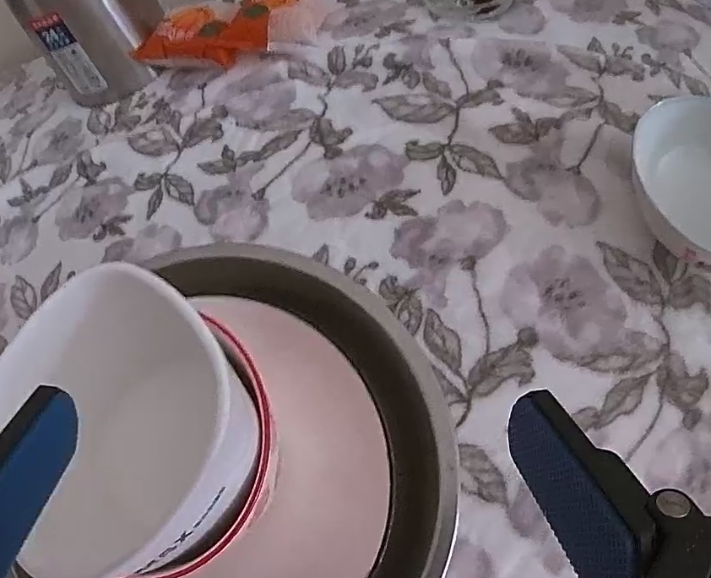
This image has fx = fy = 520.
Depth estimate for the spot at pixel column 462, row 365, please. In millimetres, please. 271 mm.
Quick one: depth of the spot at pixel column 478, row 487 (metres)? 0.24 m.
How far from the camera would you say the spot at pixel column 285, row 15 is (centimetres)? 39 cm.
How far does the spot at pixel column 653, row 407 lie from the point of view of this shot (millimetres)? 238 mm.
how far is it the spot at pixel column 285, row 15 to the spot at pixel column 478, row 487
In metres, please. 0.37 m.
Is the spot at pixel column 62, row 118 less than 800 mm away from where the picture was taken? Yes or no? Yes.
